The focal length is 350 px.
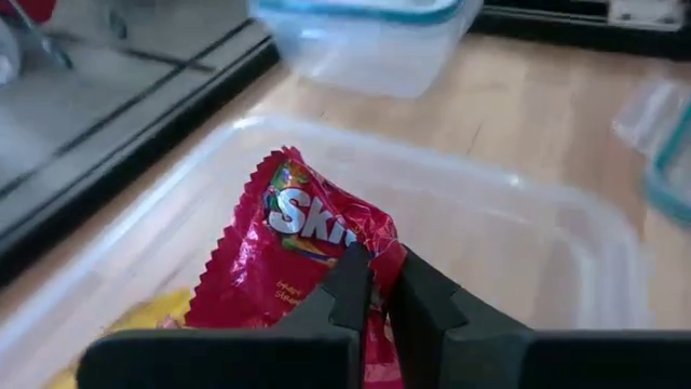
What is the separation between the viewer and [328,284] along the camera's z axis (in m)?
0.075

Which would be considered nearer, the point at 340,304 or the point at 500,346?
the point at 500,346

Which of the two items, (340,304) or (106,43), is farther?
(106,43)

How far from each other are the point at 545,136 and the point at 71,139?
2018mm

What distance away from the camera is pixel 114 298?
7.59 inches

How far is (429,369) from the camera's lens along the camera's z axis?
0.066m

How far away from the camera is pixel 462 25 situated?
0.266m

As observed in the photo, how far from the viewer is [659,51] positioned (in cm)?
29.0

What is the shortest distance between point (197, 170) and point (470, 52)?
26.4 centimetres

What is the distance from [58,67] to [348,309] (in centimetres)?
285.5

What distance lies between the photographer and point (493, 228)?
7.82 inches

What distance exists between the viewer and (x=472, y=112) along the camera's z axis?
0.879 ft

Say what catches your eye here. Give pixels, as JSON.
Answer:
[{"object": "open clear tub", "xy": [518, 232]}]

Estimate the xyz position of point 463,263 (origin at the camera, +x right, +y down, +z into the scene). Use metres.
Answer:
(0.062, 0.035, 0.186)

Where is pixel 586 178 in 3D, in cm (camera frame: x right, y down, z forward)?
(14.8, -1.2, 21.5)

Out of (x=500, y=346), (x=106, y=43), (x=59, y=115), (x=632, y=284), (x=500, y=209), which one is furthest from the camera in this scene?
(x=106, y=43)

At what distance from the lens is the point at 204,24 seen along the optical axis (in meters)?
2.255

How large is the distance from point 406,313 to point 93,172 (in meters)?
0.253
